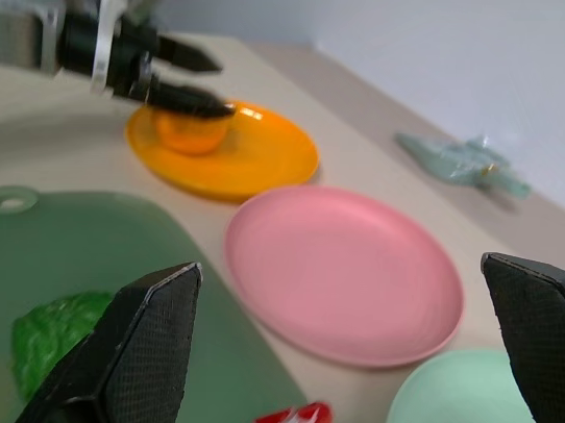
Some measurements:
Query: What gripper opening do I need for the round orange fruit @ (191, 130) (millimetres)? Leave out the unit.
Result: 37
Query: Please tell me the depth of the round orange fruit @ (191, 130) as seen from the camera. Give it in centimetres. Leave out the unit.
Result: 39.5
